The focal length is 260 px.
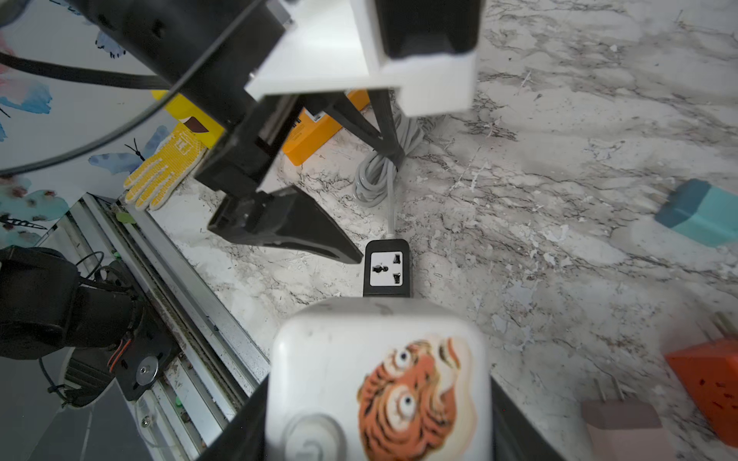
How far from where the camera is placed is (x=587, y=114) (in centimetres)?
31.7

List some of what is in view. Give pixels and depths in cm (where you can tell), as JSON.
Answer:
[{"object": "power strip", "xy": [387, 268], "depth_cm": 27.0}, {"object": "blurred teal adapter", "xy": [702, 214]}, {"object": "orange adapter", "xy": [706, 383]}, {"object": "white plug", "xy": [379, 383], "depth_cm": 5.7}]

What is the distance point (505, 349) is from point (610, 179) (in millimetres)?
211

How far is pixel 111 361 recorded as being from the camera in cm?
31.3

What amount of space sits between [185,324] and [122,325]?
65mm

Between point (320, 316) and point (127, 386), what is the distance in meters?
0.393

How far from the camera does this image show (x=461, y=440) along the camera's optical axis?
0.176 feet

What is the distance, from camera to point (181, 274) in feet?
1.269

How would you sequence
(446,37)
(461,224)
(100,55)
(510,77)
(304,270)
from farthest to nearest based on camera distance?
1. (100,55)
2. (510,77)
3. (304,270)
4. (461,224)
5. (446,37)

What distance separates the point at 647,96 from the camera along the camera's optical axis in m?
0.307

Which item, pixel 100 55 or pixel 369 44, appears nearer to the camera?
pixel 369 44

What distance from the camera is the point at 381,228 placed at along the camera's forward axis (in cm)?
32.4

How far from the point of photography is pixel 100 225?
0.447 metres

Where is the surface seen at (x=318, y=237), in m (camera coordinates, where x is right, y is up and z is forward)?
(-0.025, -0.004, 0.123)

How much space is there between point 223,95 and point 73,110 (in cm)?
57.5

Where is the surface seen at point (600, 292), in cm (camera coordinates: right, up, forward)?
(21.7, -5.7, 24.5)

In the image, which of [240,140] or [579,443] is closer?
[240,140]

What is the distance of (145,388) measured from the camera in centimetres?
29.8
